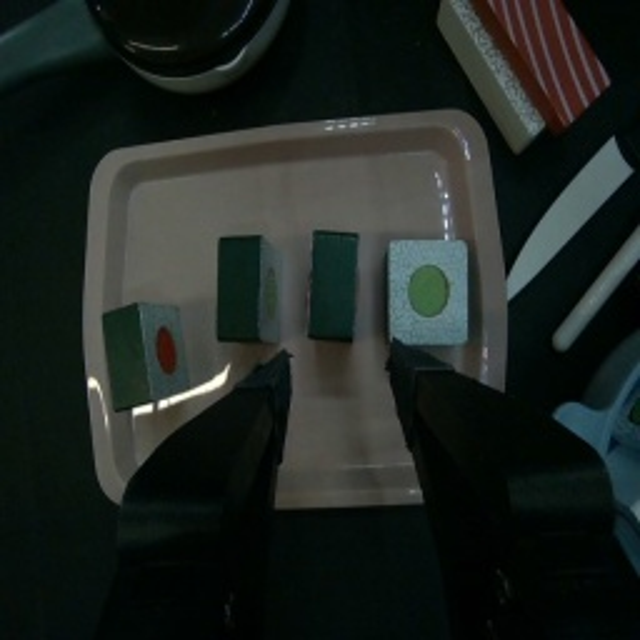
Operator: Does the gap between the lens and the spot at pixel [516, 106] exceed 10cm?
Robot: Yes
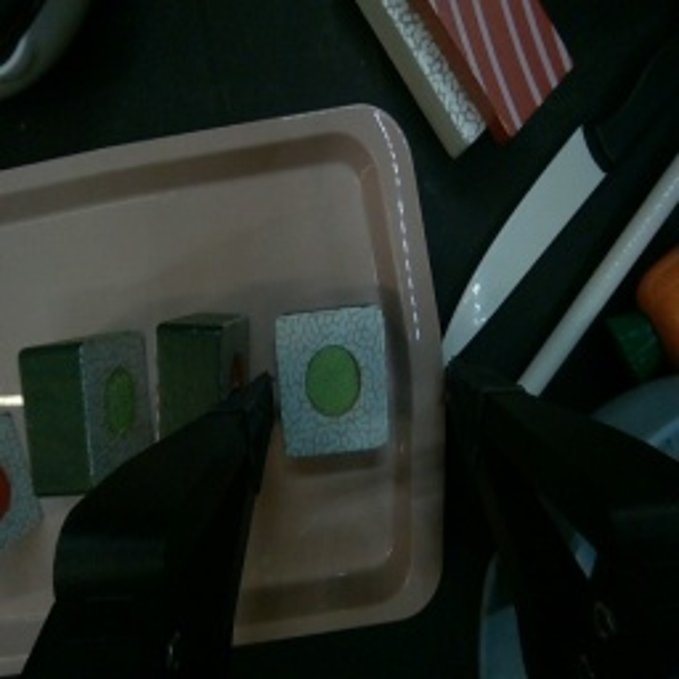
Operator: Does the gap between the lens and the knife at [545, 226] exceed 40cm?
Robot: No
